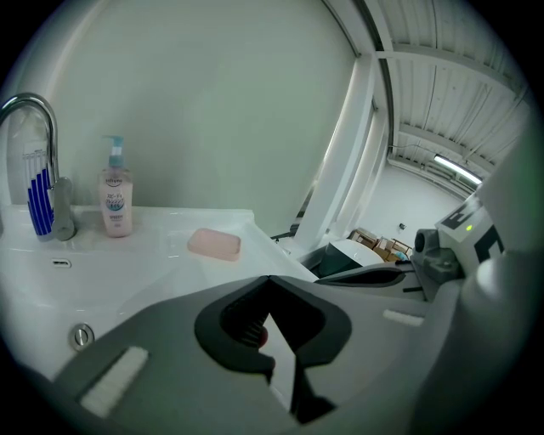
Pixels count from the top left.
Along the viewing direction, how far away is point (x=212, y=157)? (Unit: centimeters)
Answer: Approximately 45.4 centimeters.
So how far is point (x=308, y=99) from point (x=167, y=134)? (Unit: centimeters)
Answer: Approximately 77.8 centimeters.
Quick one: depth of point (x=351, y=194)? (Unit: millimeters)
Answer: Approximately 1735 millimeters.
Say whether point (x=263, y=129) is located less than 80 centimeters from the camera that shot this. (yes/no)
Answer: Yes.
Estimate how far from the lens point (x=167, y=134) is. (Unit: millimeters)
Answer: Approximately 310 millimeters.
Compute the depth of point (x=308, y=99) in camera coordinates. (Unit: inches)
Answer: Approximately 23.8 inches.
